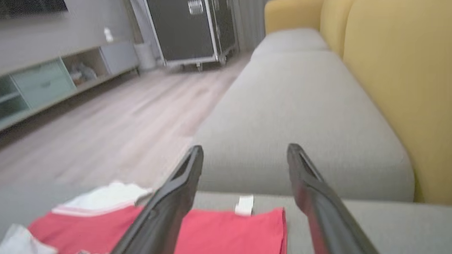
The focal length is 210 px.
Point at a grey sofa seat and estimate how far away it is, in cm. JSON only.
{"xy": [296, 100], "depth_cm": 67.6}
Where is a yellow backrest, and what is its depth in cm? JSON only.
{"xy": [430, 38], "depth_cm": 43.7}
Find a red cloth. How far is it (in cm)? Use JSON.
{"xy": [230, 241], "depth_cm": 28.4}
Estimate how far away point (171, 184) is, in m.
0.084
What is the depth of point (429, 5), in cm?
45.4
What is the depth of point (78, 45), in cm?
232.5
